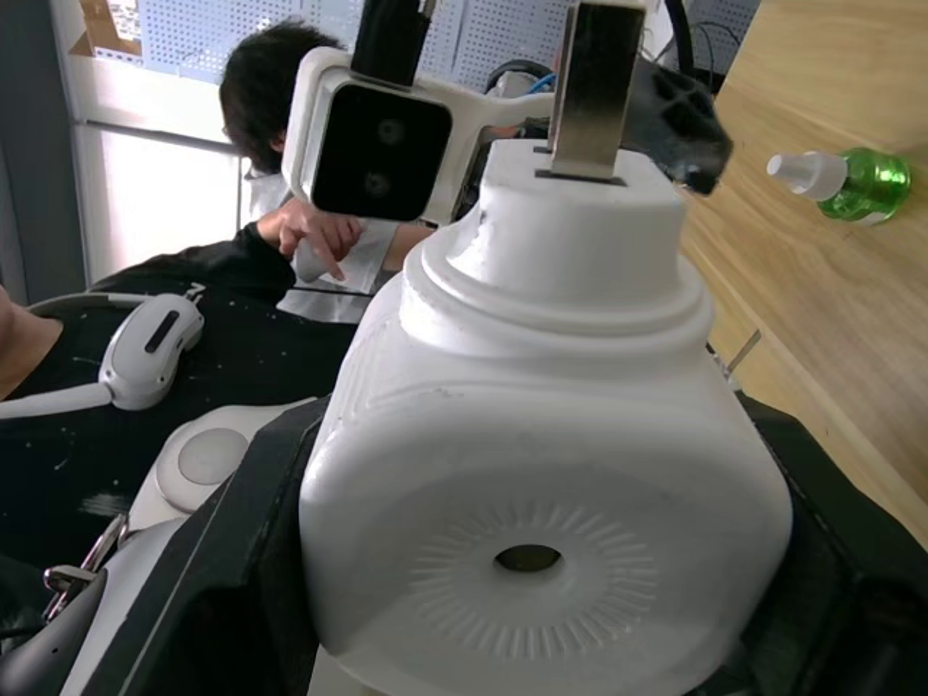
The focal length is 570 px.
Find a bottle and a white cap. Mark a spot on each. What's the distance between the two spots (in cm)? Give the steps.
Bottle: pixel (862, 184), depth ≈ 34.5 cm
White cap: pixel (814, 174), depth ≈ 34.8 cm
Gap in the image plane ≈ 3.0 cm
Depth gap = 34.8 - 34.5 = 0.3 cm
Total distance = sqrt(gap in the image plane^2 + depth gap^2) = sqrt(3.0^2 + 0.3^2) = 3.0 cm
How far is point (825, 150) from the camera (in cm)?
41.9
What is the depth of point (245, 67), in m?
0.921
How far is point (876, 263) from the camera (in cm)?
35.9
